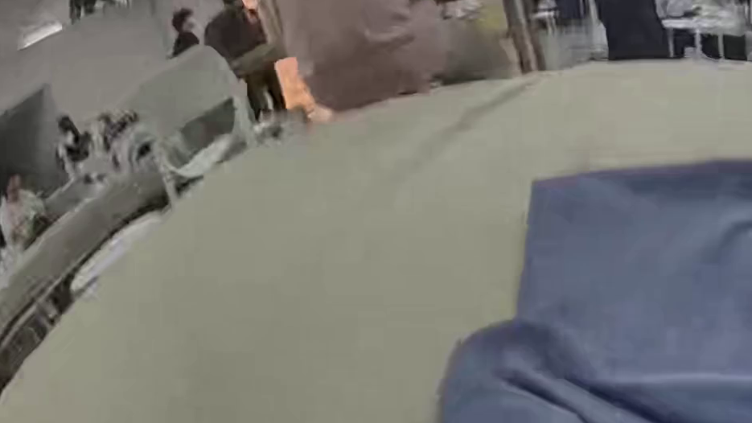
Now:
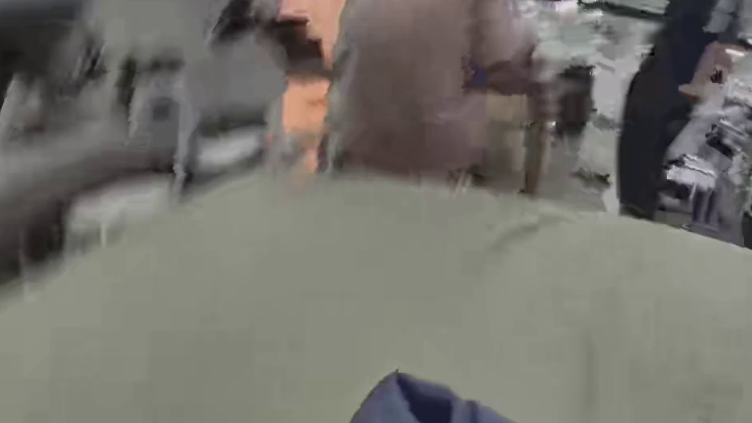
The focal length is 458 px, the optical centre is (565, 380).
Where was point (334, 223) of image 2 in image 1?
[280, 179]
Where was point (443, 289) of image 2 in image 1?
[370, 202]
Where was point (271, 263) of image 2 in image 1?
[208, 248]
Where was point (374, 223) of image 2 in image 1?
[319, 163]
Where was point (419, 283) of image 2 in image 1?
[345, 206]
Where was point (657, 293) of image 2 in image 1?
[652, 123]
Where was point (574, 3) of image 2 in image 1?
out of view
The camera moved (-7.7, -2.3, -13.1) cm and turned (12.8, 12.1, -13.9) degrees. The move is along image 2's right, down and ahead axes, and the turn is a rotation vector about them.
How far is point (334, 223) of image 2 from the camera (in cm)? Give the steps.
In image 1: (280, 179)
Lens distortion: too large to triangulate
Depth by eye ≈ 60.6 cm
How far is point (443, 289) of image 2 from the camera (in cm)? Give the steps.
In image 1: (370, 202)
Lens distortion: too large to triangulate
Depth by eye ≈ 47.0 cm
